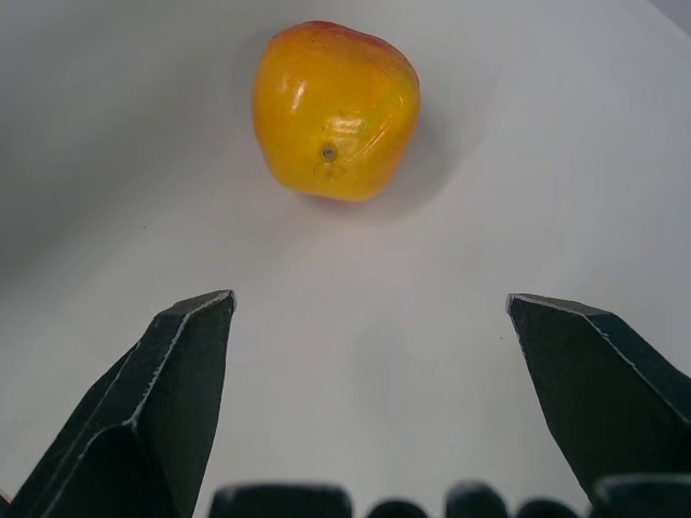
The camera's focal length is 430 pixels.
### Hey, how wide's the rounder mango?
0.061 metres.

